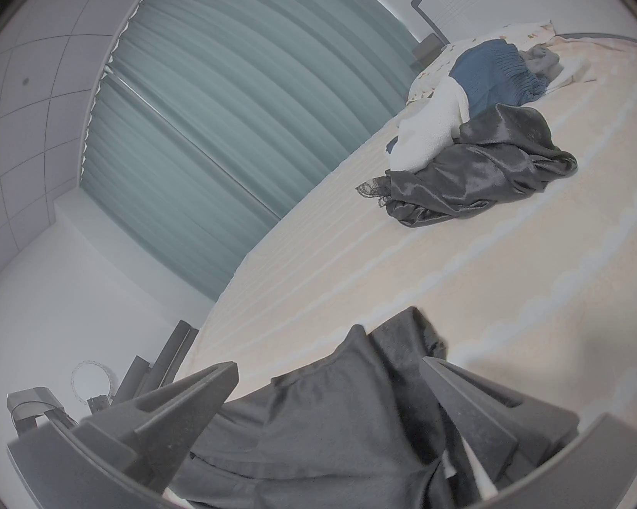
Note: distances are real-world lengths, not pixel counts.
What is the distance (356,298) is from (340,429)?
0.142 metres

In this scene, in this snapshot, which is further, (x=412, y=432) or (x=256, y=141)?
(x=256, y=141)

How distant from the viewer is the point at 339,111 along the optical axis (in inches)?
46.38

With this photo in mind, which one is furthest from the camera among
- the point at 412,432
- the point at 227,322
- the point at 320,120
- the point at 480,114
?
the point at 320,120

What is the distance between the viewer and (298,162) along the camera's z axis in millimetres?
1394

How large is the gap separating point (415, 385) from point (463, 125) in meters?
0.260

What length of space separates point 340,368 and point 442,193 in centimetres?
20.8

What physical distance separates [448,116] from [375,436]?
339 mm

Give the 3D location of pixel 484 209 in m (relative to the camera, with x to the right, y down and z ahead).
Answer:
(0.165, -0.047, 0.162)

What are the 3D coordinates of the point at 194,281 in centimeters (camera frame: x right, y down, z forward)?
(-154.4, 32.5, 224.8)

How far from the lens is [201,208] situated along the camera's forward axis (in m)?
1.662

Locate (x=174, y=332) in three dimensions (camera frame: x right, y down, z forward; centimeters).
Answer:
(-165.6, 87.2, 189.4)

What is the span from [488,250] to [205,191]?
189.0 centimetres

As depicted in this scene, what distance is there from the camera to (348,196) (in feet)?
1.747

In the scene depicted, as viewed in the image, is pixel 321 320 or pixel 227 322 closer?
pixel 321 320

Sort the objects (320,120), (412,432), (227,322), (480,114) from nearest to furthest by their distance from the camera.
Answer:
(412,432), (480,114), (227,322), (320,120)

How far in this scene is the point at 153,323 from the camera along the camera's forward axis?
5.989ft

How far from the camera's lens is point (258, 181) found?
1.495 meters

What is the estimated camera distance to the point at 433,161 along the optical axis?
8.78 inches

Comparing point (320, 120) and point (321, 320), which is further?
point (320, 120)

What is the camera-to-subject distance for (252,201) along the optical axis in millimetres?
1592

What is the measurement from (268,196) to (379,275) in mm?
1494

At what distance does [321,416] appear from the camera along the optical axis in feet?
0.461
